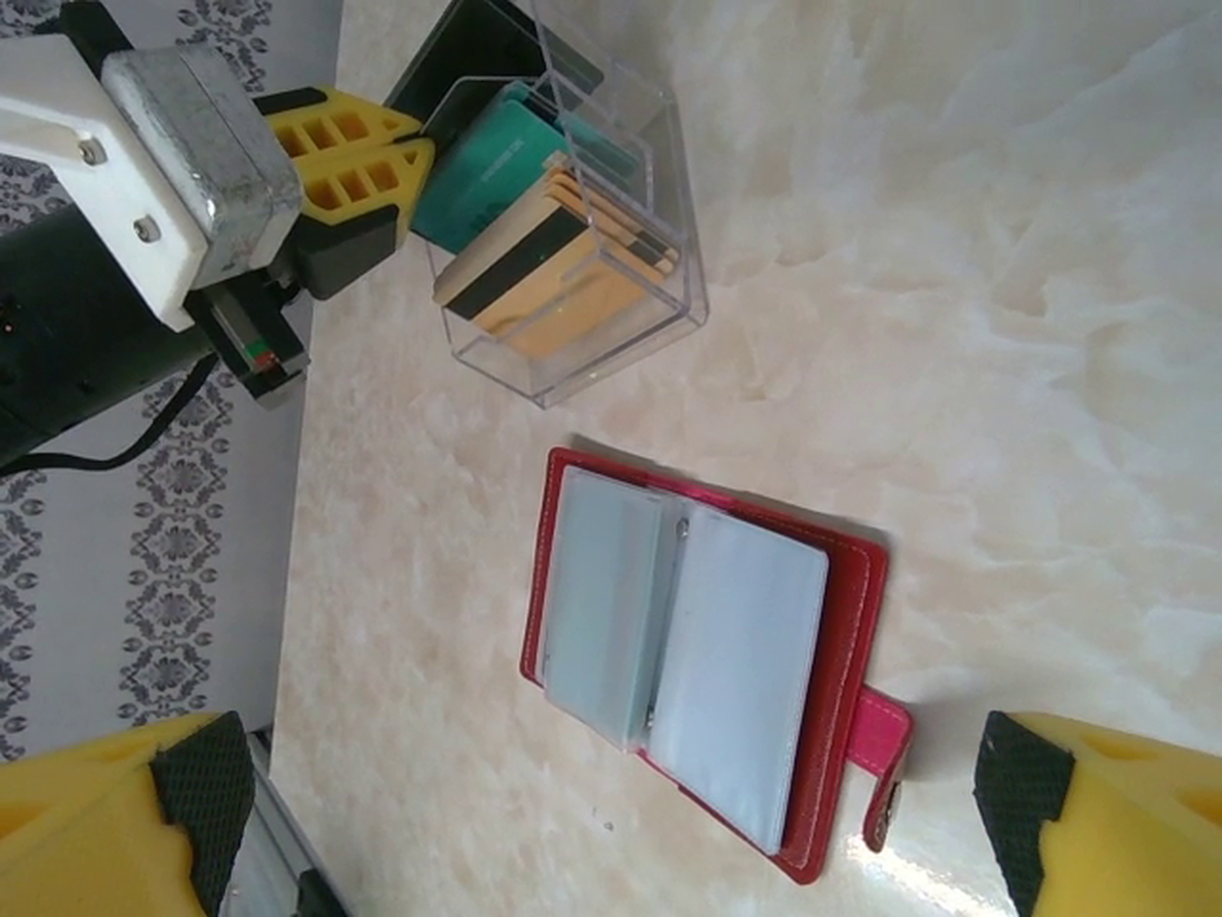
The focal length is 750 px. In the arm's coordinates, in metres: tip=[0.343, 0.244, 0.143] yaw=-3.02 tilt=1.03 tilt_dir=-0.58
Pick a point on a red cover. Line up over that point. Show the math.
Red cover: pixel (854, 725)
Going straight down, the gripper lands at: (1055, 663)
Error right in the picture: about -0.054 m
Error up in the picture: about -0.021 m
Picture right, in the arm's axes = (cos(yaw), sin(yaw)) = (cos(-3.02), sin(-3.02)) = (-0.993, -0.121)
Picture up, in the arm's axes = (-sin(yaw), cos(yaw)) = (0.121, -0.993)
Move = error right * picture right + error up * picture up = -0.054 * (-0.993, -0.121) + (-0.021) * (0.121, -0.993) = (0.051, 0.027) m
Goal = tip + move = (0.343, 0.244) + (0.051, 0.027) = (0.394, 0.271) m
Distance to move = sqrt(0.051^2 + 0.027^2) = 0.058 m
Lined up to begin with (within 0.02 m)? 0.058 >= 0.02, so no
